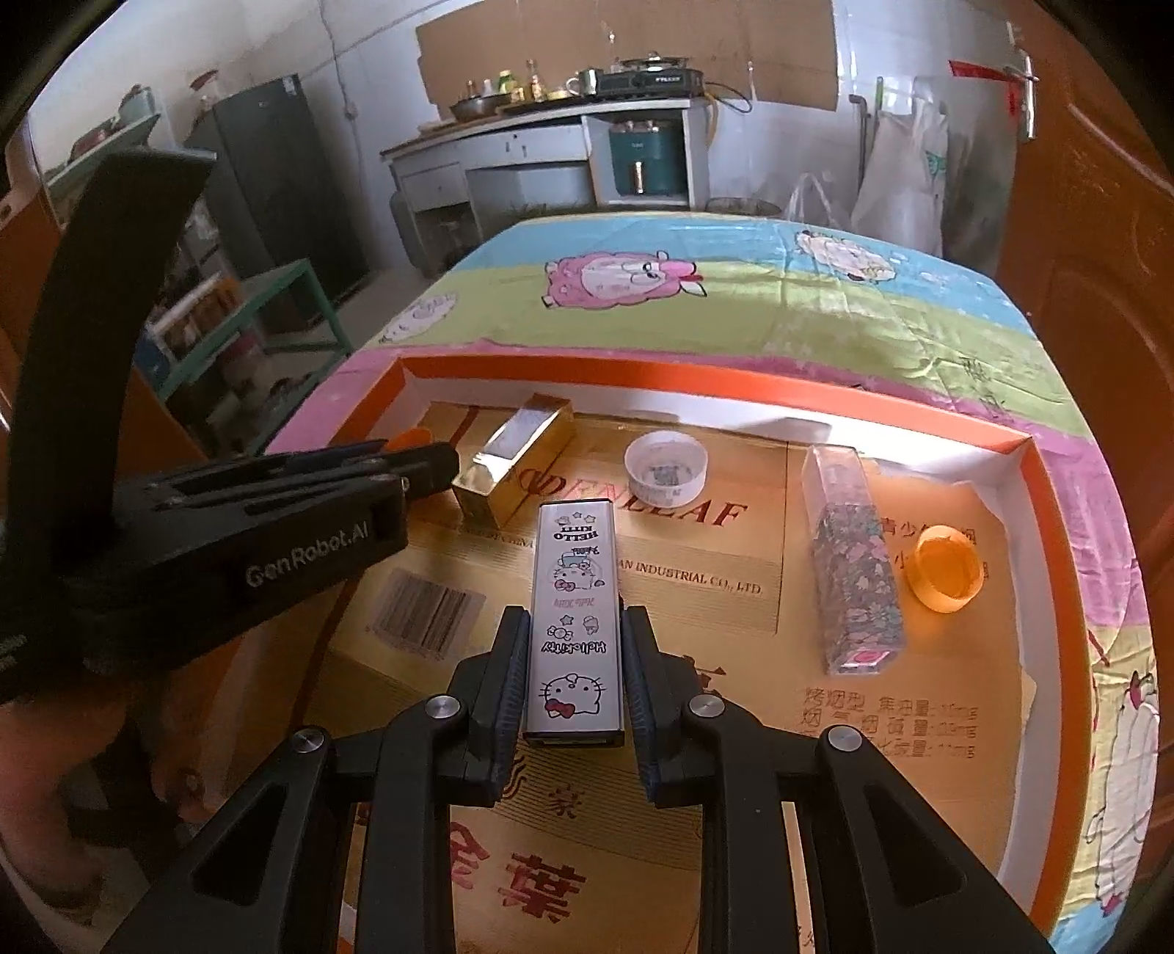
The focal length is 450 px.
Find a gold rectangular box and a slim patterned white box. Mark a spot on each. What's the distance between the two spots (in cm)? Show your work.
Gold rectangular box: at (491, 492), depth ≈ 15.6 cm
Slim patterned white box: at (577, 687), depth ≈ 11.0 cm
Gap in the image plane ≈ 5.9 cm
Depth gap = 15.6 − 11.0 = 4.6 cm
Straight-line distance = √(gap in the image plane² + depth gap²) = √(5.9² + 4.6²) = 7.5 cm
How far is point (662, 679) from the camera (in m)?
0.084
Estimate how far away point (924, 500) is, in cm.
14.2
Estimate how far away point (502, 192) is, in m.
1.515
